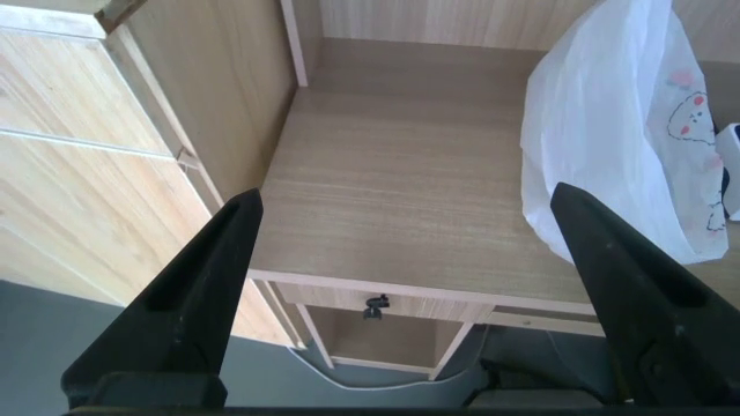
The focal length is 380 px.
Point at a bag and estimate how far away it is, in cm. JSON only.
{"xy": [618, 127], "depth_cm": 35.3}
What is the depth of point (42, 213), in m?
0.57
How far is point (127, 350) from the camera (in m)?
0.07
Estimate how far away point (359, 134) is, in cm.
53.9
